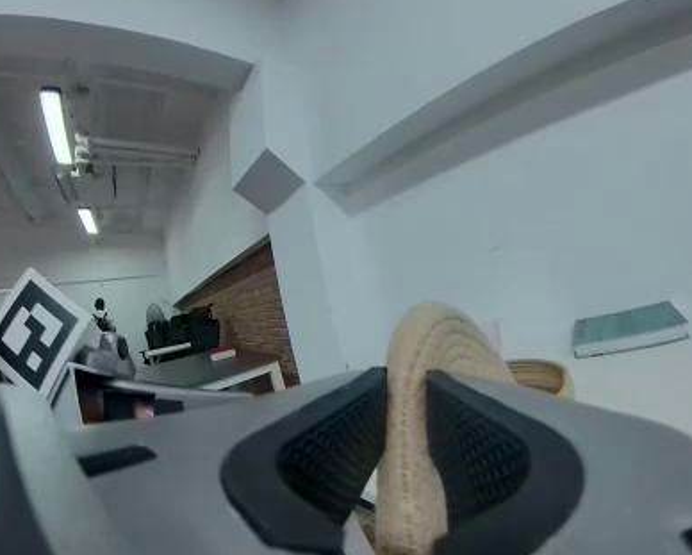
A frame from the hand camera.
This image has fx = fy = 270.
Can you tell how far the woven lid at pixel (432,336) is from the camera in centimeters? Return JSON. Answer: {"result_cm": 11.7}
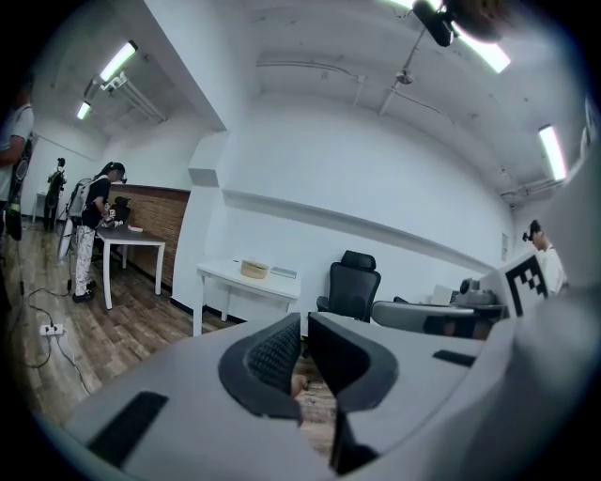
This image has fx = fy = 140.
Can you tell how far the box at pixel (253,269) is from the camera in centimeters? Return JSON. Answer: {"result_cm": 100.4}
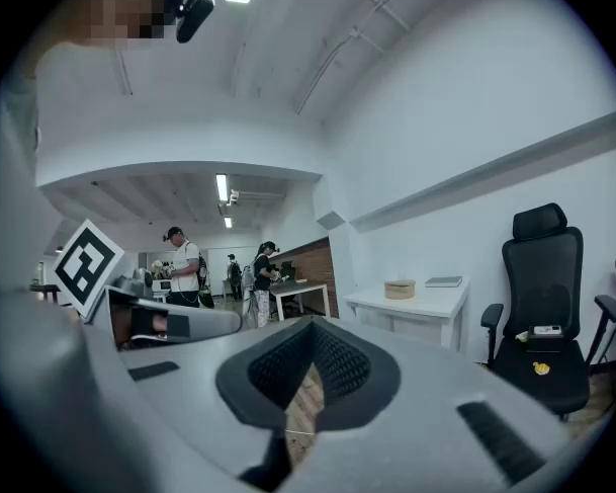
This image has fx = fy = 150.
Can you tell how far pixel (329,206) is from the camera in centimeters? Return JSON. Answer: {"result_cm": 172.4}
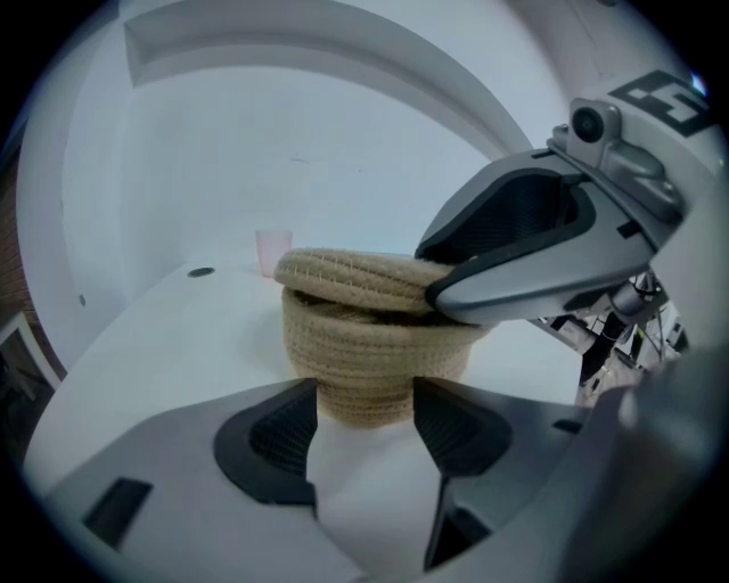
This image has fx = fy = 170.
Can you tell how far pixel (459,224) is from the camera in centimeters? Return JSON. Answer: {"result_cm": 10.0}
